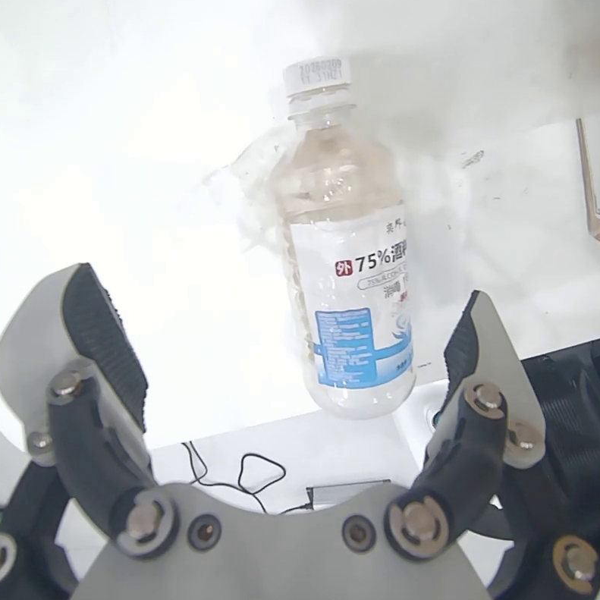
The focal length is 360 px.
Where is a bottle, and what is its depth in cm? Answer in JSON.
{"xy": [337, 191], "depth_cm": 15.7}
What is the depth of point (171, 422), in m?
0.297
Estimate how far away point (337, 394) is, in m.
0.193
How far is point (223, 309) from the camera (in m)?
0.246
